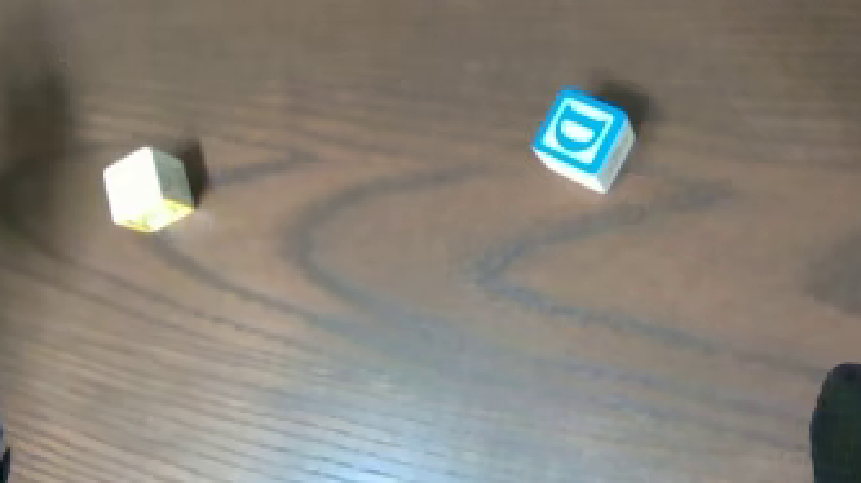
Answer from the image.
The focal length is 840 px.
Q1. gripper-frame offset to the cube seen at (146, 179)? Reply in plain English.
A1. Move 126 millimetres left, 126 millimetres down and 299 millimetres forward.

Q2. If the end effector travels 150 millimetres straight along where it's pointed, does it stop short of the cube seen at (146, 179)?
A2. Yes

